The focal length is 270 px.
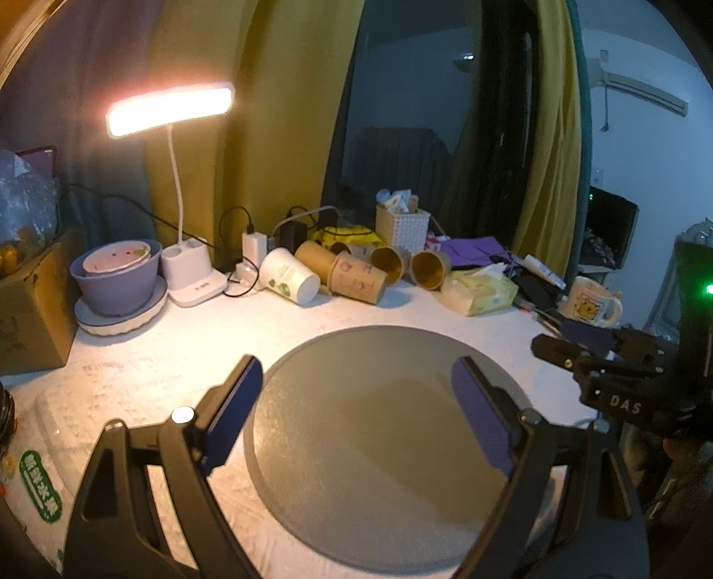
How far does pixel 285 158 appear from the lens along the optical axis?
445 millimetres

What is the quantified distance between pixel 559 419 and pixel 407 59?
0.957m

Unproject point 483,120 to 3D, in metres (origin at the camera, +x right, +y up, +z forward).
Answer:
(0.586, 0.764, 0.965)

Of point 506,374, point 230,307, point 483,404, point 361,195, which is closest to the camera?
point 483,404

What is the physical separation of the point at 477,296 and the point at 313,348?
273 millimetres

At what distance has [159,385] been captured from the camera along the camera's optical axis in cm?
22.8

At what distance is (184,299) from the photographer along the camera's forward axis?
1.202 feet

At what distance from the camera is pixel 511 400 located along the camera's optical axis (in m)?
0.080

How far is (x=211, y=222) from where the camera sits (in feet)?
1.371

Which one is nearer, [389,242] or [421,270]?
[421,270]

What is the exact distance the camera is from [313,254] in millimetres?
468

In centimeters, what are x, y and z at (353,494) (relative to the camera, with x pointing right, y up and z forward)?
(-0.1, -16.0, 17.0)

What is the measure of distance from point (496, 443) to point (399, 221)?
1.747ft

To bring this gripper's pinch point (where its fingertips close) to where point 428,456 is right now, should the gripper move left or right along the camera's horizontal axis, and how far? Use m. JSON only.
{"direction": "right", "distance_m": 0.066}

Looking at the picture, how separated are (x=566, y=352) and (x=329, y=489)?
0.200 metres

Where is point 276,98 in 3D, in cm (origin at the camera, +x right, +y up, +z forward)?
(-13.3, 32.5, 36.8)

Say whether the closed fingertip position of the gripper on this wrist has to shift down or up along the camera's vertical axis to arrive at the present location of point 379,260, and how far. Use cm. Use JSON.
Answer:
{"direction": "up", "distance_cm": 8.9}

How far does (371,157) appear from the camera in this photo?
2.211 ft

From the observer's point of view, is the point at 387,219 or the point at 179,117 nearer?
the point at 179,117

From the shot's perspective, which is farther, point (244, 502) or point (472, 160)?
point (472, 160)

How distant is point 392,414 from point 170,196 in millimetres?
438

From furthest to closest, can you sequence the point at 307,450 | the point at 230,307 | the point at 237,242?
the point at 237,242, the point at 230,307, the point at 307,450

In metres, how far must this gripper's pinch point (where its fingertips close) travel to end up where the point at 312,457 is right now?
0.131

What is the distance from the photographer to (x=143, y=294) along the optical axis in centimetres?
30.9

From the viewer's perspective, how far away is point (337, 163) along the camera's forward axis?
57.0cm

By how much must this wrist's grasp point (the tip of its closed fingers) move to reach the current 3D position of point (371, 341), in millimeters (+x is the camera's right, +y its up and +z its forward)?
(23, -34, 224)

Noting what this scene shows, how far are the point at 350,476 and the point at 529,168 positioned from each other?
4.044ft
